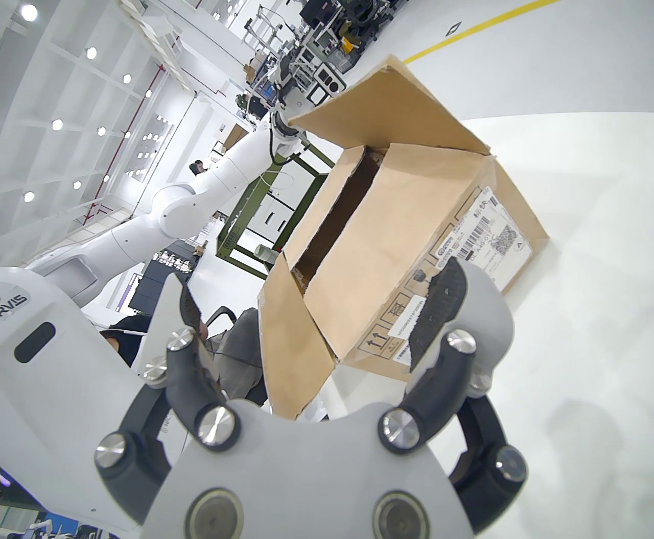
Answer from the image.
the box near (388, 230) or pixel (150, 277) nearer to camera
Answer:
box near (388, 230)
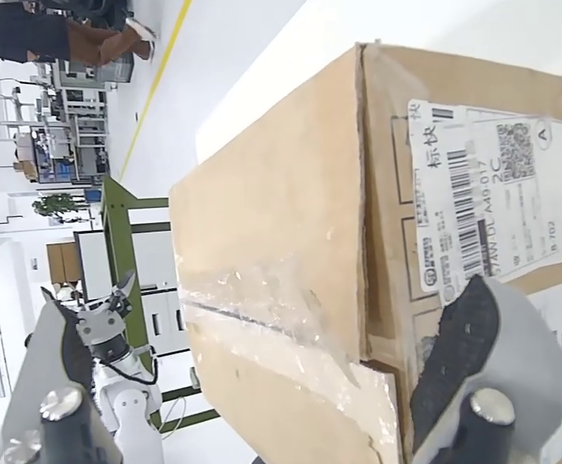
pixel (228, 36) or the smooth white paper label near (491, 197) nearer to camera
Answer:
smooth white paper label near (491, 197)
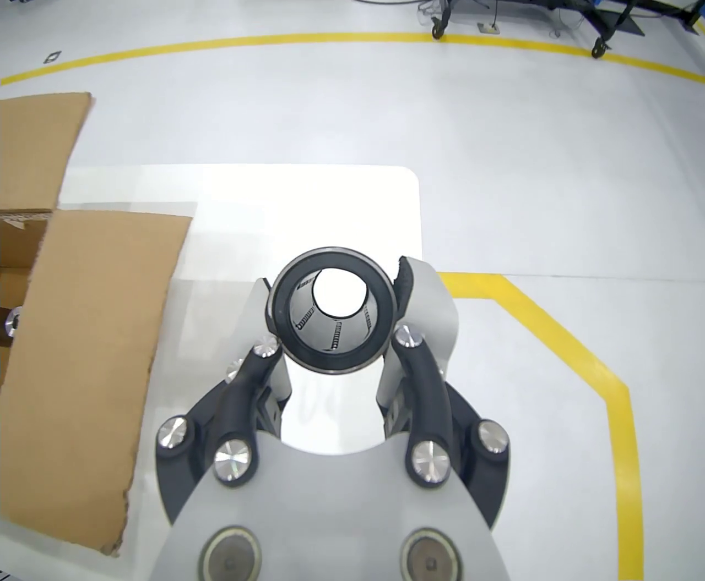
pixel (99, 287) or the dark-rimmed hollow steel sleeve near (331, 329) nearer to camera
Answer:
dark-rimmed hollow steel sleeve near (331, 329)
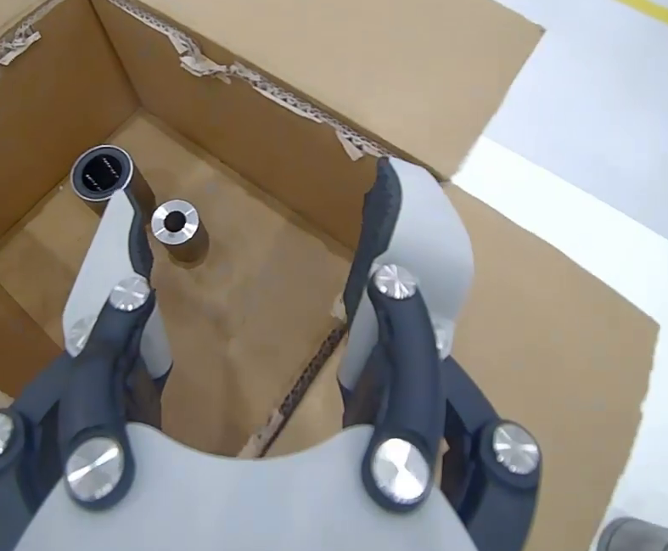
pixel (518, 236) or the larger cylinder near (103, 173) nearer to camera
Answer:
pixel (518, 236)
